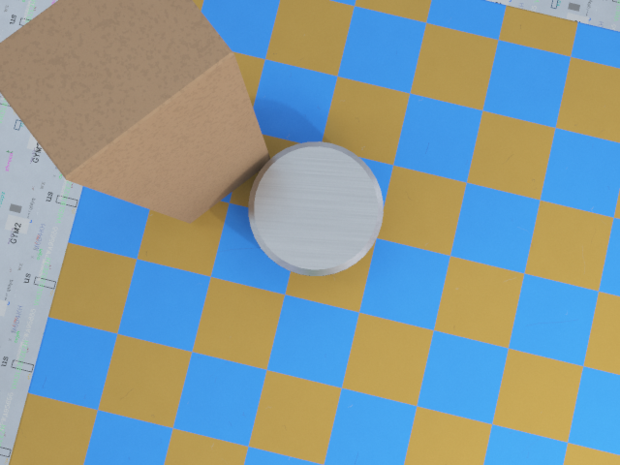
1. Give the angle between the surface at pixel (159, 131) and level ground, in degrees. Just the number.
90
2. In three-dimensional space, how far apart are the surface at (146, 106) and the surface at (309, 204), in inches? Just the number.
6.5
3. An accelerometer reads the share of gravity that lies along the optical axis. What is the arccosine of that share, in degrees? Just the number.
3
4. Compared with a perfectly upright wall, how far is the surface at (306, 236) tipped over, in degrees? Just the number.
90
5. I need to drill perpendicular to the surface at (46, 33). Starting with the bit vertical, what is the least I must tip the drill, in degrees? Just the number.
0
